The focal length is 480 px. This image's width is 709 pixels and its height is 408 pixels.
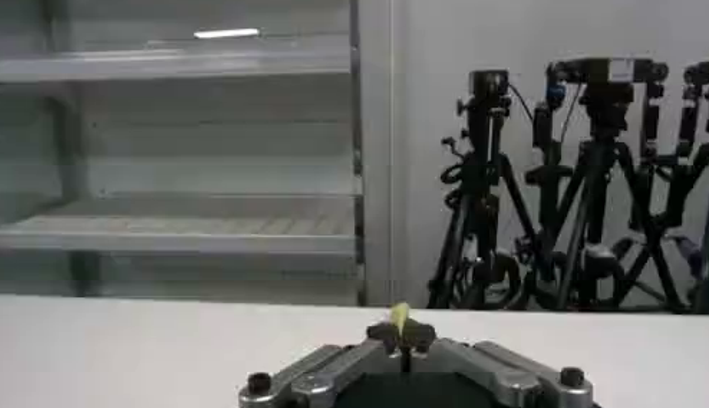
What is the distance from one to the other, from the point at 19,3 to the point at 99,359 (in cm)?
128.2

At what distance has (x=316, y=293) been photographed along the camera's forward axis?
139.2 cm

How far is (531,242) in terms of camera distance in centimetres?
104.2

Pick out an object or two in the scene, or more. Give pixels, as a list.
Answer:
- shirt (398, 315)

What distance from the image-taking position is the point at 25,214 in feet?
4.286

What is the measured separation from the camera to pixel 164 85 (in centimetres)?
139.5

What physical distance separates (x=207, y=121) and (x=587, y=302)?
3.673ft

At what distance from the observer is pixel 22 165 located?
1.313 meters

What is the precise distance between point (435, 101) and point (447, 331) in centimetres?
110.2

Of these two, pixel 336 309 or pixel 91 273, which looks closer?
pixel 336 309

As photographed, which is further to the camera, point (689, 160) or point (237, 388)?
point (689, 160)

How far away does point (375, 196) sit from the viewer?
1028mm

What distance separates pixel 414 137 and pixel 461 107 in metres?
0.409

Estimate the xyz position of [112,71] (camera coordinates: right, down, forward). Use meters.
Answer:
(-0.491, -0.269, 1.018)

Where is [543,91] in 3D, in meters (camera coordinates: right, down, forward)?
(0.572, -0.340, 1.416)

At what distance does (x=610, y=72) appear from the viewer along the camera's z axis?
98.2cm

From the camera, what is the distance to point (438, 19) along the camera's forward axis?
1412mm

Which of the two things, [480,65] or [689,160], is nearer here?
[689,160]
